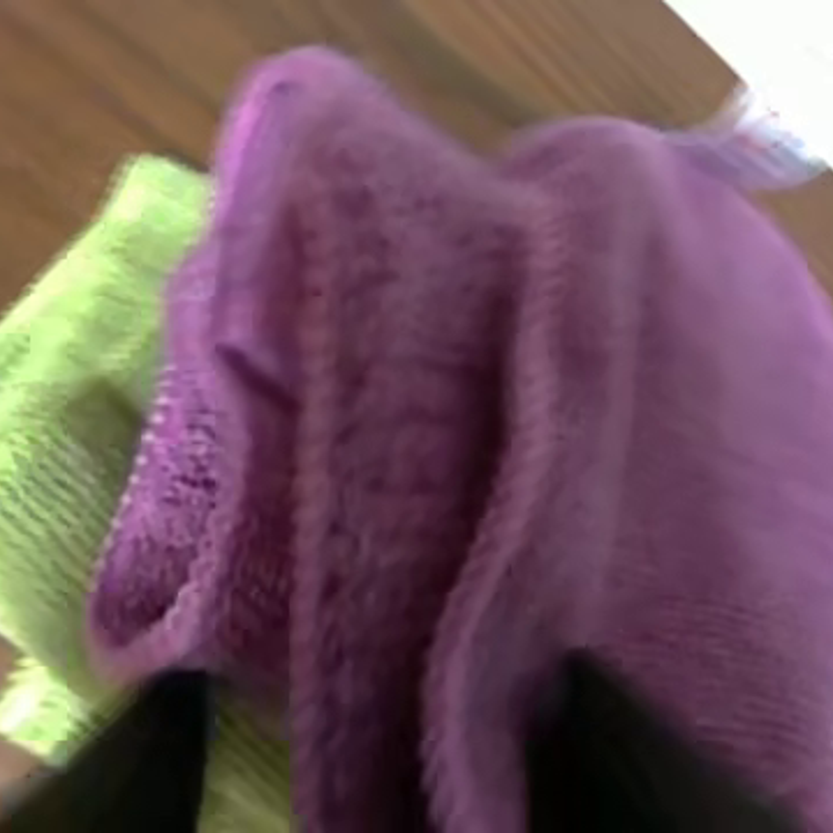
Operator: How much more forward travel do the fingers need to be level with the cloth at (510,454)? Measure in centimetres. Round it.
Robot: Around 1 cm to go.
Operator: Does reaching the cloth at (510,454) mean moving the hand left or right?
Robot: Looks like right.
